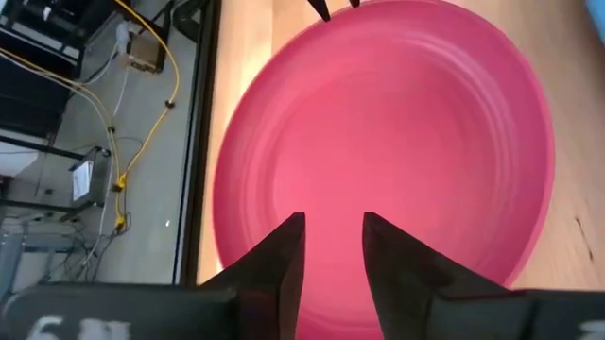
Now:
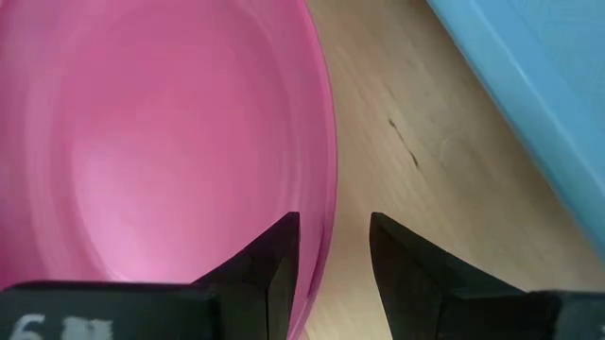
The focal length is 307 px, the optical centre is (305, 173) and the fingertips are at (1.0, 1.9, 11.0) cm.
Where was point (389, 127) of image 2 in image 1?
[574, 225]
